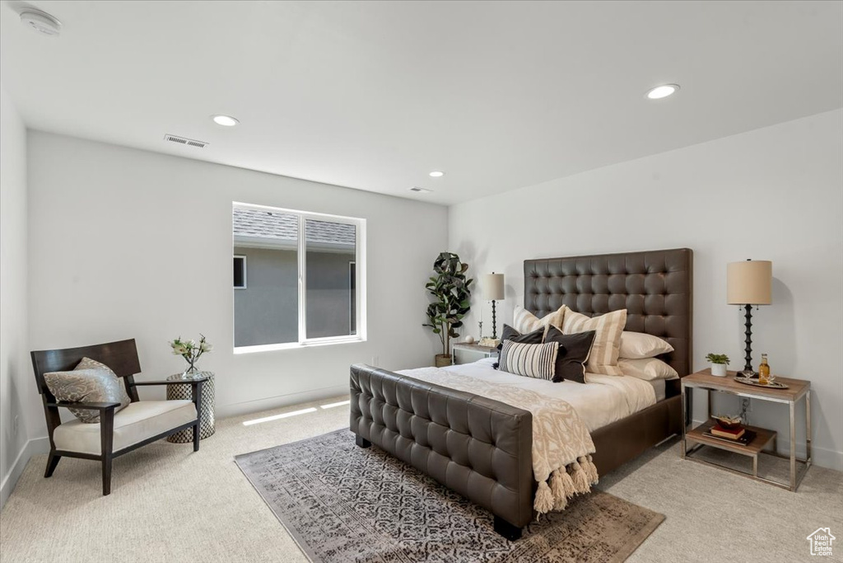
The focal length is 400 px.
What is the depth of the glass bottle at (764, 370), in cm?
274.2
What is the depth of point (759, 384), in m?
2.722
